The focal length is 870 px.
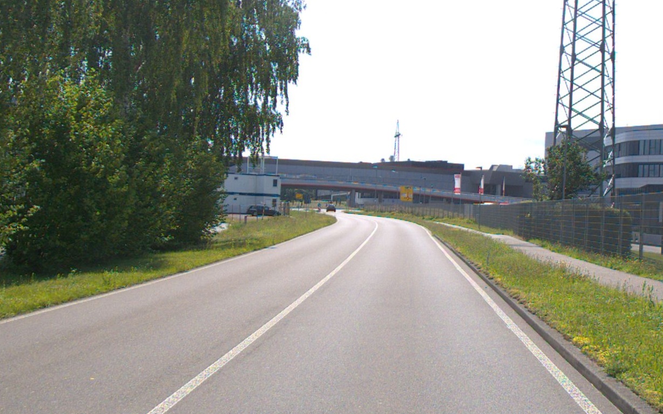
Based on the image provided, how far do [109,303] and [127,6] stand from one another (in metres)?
16.1

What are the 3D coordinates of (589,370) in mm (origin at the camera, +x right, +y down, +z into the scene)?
(2409, 1457, 7971)

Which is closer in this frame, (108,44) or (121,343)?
(121,343)

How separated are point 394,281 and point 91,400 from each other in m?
11.6

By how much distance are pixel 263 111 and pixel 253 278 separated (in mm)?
21275

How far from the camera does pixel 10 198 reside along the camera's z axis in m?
16.6

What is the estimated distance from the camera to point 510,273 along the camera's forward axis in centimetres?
1727

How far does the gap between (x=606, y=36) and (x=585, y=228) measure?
36306mm

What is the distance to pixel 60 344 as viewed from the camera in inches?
383

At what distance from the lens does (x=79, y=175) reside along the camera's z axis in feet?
65.1

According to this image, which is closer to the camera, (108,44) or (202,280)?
(202,280)

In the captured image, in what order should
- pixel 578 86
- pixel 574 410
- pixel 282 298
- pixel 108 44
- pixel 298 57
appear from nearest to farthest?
pixel 574 410 < pixel 282 298 < pixel 108 44 < pixel 298 57 < pixel 578 86

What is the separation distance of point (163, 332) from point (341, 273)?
960 centimetres

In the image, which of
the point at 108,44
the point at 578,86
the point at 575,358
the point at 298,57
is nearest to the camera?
the point at 575,358

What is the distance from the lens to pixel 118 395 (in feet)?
23.6

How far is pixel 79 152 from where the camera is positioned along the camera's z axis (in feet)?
64.0

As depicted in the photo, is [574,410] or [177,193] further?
[177,193]

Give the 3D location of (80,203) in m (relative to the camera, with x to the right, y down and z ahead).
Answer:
(-5.50, -0.08, 19.73)

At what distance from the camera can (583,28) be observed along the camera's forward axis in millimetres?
63053

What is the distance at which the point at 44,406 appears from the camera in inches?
268

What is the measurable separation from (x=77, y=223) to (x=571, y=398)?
1499 centimetres

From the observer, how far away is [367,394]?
23.4ft

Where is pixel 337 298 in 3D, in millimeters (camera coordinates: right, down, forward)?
(100, 1473, 14803)
